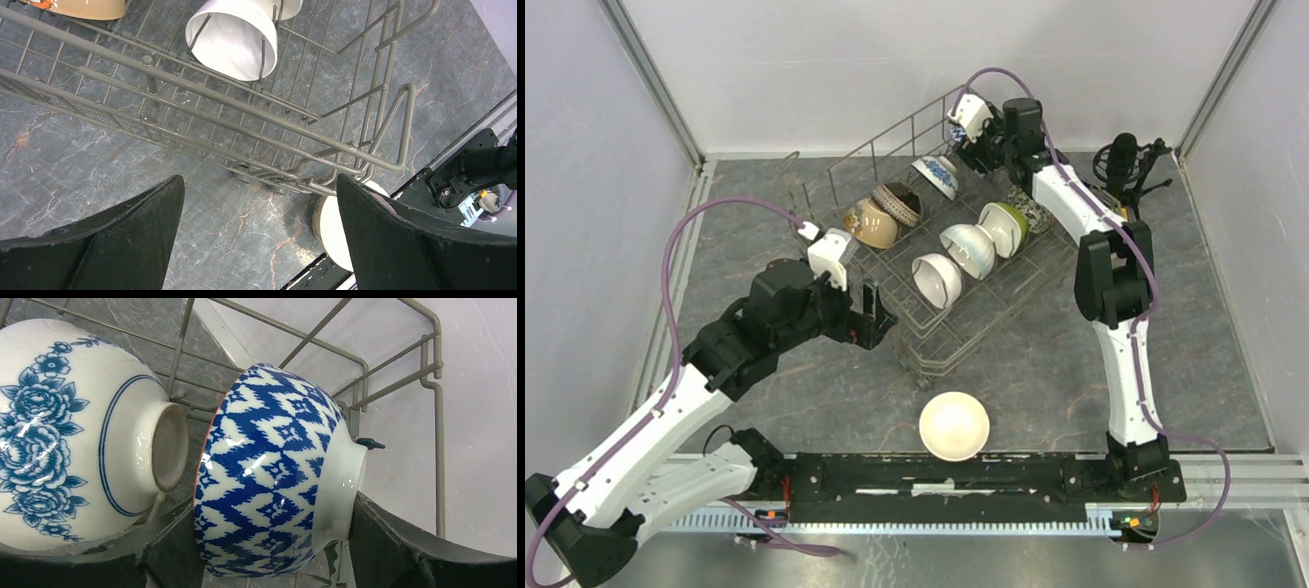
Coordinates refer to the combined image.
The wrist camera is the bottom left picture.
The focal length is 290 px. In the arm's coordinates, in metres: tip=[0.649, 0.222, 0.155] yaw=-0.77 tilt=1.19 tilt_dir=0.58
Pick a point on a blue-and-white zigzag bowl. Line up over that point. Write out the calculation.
Blue-and-white zigzag bowl: at (271, 470)
Where the gripper would land: (278, 493)
Gap right in the picture ≈ -0.025 m
Gap up in the picture ≈ 0.003 m
Picture right, in the arm's axes = (cos(yaw), sin(yaw)) = (cos(-0.77), sin(-0.77)) = (0.718, -0.696)
Picture up, in the arm's axes = (-sin(yaw), cos(yaw)) = (0.696, 0.718)
Move = gap right × picture right + gap up × picture up = -0.025 × (0.718, -0.696) + 0.003 × (0.696, 0.718) = (-0.016, 0.020) m
Goal = tip + move = (0.649, 0.222) + (-0.016, 0.020) = (0.633, 0.242) m
Length of the move = √((-0.016)² + 0.020²) = 0.026 m
Lined up to begin with (within 0.02 m)? 0.026 ≥ 0.02, so no
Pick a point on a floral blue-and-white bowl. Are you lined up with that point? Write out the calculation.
Floral blue-and-white bowl: at (71, 432)
Where the gripper would land: (278, 493)
Gap right in the picture ≈ -0.090 m
Gap up in the picture ≈ 0.018 m
Picture right, in the arm's axes = (cos(yaw), sin(yaw)) = (cos(-0.77), sin(-0.77)) = (0.718, -0.696)
Picture up, in the arm's axes = (-sin(yaw), cos(yaw)) = (0.696, 0.718)
Move = gap right × picture right + gap up × picture up = -0.090 × (0.718, -0.696) + 0.018 × (0.696, 0.718) = (-0.052, 0.076) m
Goal = tip + move = (0.649, 0.222) + (-0.052, 0.076) = (0.597, 0.298) m
Length of the move = √((-0.052)² + 0.076²) = 0.092 m
Lined up (within 0.02 m)? 0.092 ≥ 0.02, so no
